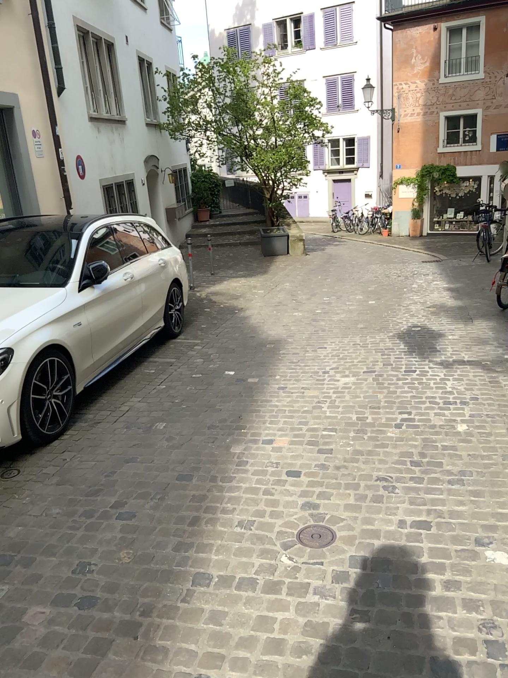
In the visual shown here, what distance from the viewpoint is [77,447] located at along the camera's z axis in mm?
3756

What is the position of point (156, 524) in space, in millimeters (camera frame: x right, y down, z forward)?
(-481, 958, 2799)

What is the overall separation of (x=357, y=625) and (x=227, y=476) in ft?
4.27

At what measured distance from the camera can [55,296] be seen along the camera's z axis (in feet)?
14.7

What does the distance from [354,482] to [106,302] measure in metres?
2.69

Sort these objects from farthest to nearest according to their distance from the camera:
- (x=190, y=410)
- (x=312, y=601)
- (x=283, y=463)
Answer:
(x=190, y=410) > (x=283, y=463) > (x=312, y=601)

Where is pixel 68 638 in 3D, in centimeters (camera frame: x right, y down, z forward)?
(-69, 114, 210)

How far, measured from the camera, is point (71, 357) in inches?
166

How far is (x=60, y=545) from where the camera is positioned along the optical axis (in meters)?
2.69

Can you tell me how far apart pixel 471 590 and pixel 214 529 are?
1.16 meters

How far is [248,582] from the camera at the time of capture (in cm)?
233

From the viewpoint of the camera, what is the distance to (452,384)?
4320 millimetres

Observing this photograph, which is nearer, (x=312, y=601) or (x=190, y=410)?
(x=312, y=601)

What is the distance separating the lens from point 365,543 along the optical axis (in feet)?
8.29

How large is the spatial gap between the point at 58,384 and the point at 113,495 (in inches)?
48.0

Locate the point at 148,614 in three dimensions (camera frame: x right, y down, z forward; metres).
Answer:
(-0.41, 1.10, 2.20)

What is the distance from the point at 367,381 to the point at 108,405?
2104 millimetres

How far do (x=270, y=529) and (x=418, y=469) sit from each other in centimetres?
96

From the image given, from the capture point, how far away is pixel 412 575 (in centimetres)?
230

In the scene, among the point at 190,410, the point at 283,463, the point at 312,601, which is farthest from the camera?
the point at 190,410

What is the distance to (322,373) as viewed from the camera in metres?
4.85
